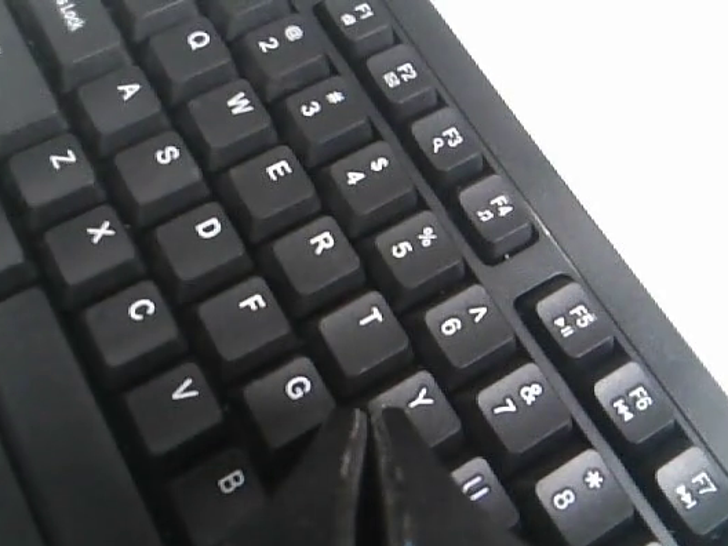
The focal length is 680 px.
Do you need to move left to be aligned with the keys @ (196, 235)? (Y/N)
Y

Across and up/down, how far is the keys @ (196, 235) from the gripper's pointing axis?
3 centimeters to the left, 4 centimeters up

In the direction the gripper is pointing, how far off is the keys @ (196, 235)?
3 centimeters

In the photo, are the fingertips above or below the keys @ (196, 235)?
below

